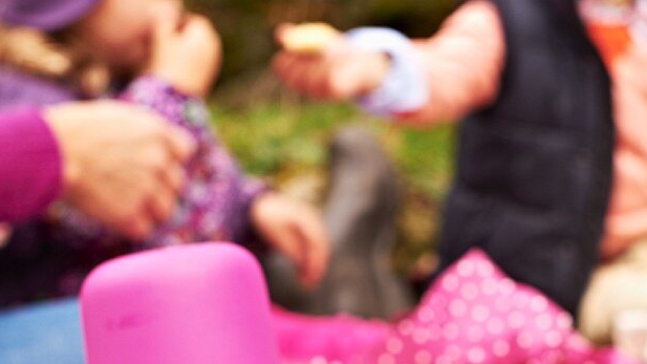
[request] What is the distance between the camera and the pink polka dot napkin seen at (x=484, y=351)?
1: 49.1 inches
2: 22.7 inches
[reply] 1
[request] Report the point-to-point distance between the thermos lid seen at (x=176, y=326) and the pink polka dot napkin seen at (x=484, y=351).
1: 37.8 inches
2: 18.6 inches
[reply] 2
